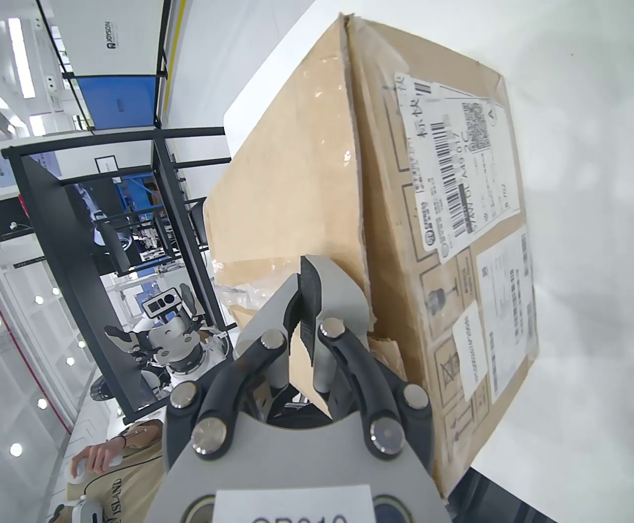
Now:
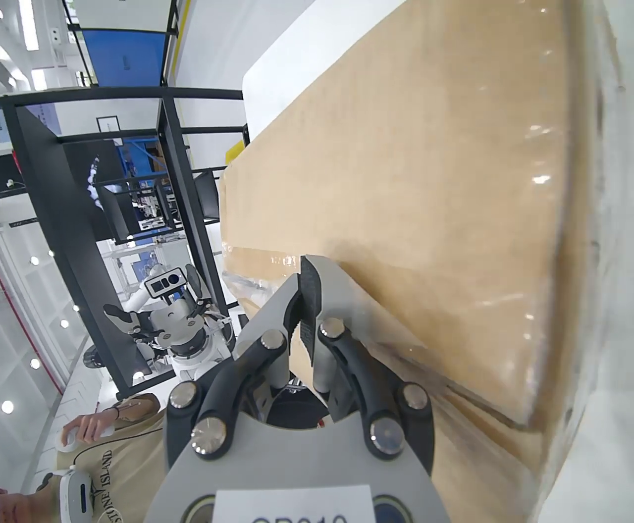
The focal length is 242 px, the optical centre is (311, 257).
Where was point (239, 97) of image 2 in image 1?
[222, 132]
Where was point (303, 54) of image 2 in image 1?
[271, 95]
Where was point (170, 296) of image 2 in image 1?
[167, 315]
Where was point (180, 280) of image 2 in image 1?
[175, 299]
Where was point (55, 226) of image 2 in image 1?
[60, 262]
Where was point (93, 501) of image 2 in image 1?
out of view
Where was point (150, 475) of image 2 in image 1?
hidden
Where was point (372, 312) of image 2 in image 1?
moved
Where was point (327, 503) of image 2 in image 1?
on the gripper
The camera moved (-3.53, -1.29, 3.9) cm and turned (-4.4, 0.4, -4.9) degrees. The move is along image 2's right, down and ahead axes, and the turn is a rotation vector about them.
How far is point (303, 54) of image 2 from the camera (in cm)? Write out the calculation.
In image 1: (271, 95)
Lens distortion: too large to triangulate
Estimated depth: about 34.5 cm
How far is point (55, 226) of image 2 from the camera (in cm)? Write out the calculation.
In image 1: (60, 262)
Lens distortion: too large to triangulate
Estimated depth: about 51.7 cm
